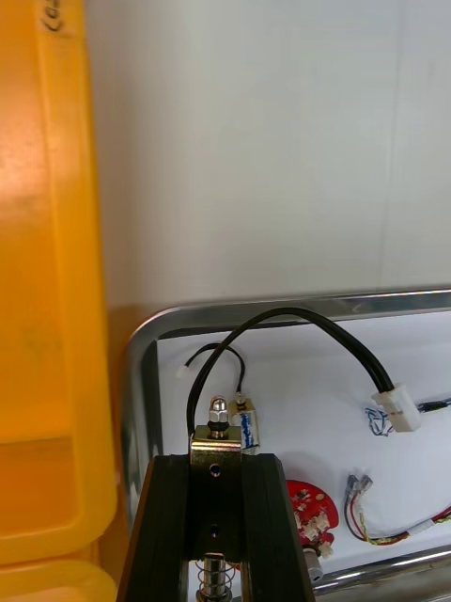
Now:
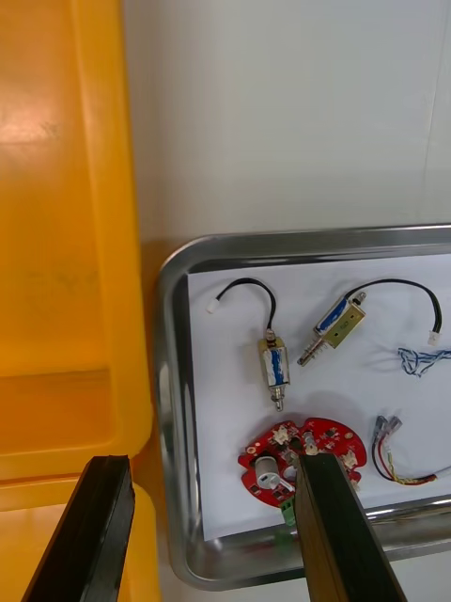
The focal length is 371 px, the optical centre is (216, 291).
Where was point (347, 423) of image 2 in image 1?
[318, 484]
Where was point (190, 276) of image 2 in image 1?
[159, 341]
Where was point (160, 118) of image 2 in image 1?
[131, 192]
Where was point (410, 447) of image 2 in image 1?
[381, 504]
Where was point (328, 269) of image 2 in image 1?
[294, 332]
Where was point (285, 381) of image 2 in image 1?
[255, 444]
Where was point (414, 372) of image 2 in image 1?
[381, 432]
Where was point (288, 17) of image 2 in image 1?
[252, 104]
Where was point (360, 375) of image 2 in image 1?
[329, 434]
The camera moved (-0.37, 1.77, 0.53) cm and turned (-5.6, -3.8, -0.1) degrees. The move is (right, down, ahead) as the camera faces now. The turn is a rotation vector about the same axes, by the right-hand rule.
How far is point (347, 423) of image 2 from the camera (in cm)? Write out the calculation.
In image 1: (318, 484)
Lens distortion: small
Corrected for the turn = (318, 484) rotated by (5.6, 3.8, 0.1) degrees = (339, 444)
Shift in y = 444 − 423 = 21 px
Pixels from centre = 444 − 291 = 153 px
Depth = (focal length × move down − pixels from centre × move ahead) / shift = (371 × 1.77 − 153 × 0.53) / 21 = (656.67 − 81.09) / 21 = 575.58 / 21 = 27.4 cm
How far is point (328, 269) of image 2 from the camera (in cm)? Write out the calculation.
In image 1: (294, 332)
Lens distortion: small
Corrected for the turn = (294, 332) rotated by (5.6, 3.8, 0.1) degrees = (320, 296)
Shift in y = 296 − 269 = 27 px
Pixels from centre = 296 − 291 = 5 px
Depth = (focal length × move down − pixels from centre × move ahead) / shift = (371 × 1.77 − 5 × 0.53) / 27 = (656.67 − 2.65) / 27 = 654.02 / 27 = 24.2 cm
